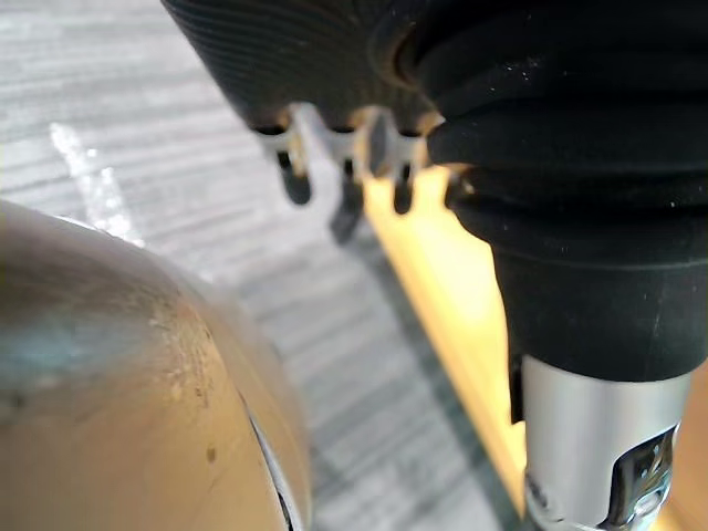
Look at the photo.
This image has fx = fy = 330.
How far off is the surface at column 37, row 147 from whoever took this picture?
About 18.2in
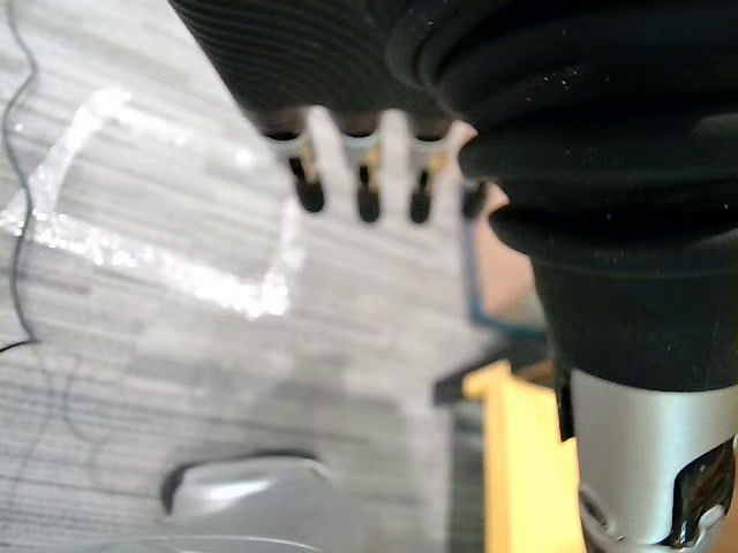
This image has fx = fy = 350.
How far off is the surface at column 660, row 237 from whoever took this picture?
About 1.8in
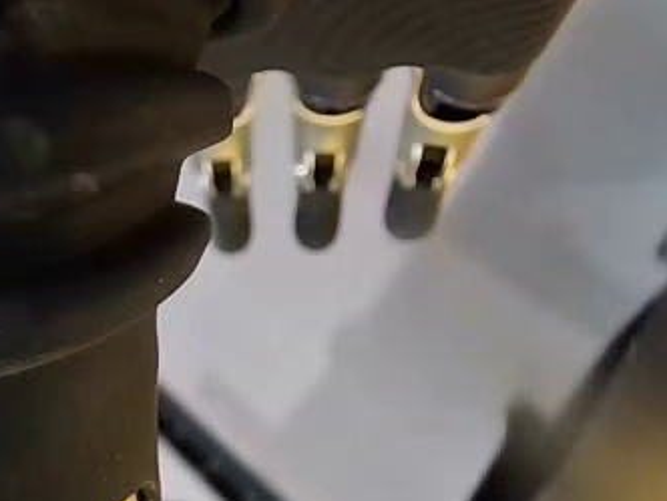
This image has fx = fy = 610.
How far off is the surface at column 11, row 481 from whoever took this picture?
About 2.5in
